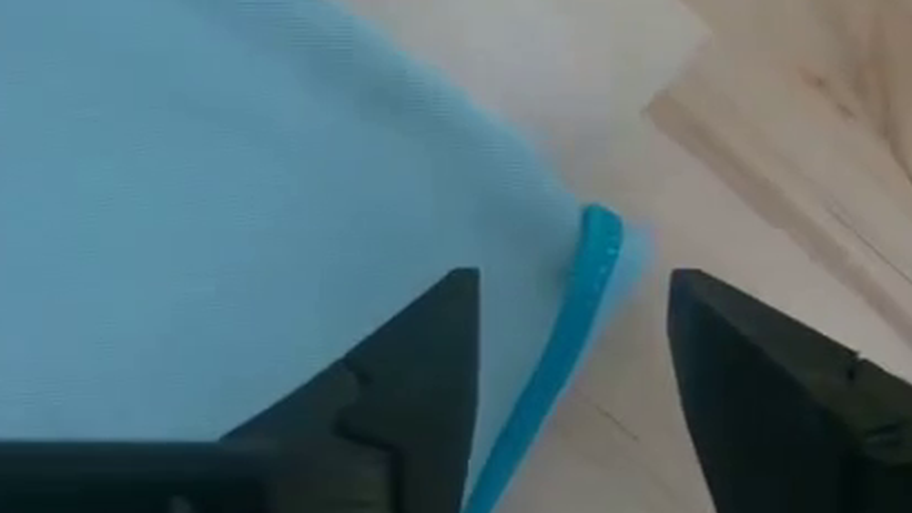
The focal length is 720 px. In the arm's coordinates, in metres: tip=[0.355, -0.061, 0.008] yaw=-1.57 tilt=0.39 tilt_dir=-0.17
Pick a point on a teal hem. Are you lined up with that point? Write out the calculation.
Teal hem: at (595, 260)
Going straight down, the gripper lands at: (556, 277)
Offset right in the picture ≈ 0.007 m
Offset up in the picture ≈ 0.003 m
Picture right, in the arm's axes = (cos(yaw), sin(yaw)) = (cos(-1.57), sin(-1.57)) = (0.001, -1.000)
Picture up, in the arm's axes = (-sin(yaw), cos(yaw)) = (1.000, 0.001)
Move = offset right × picture right + offset up × picture up = 0.007 × (0.001, -1.000) + 0.003 × (1.000, 0.001) = (0.003, -0.007) m
New position = tip + move = (0.355, -0.061) + (0.003, -0.007) = (0.358, -0.068) m
Distance to move = √(0.003² + (-0.007)²) = 0.008 m
Lined up (within 0.02 m)? 0.008 < 0.02, so yes
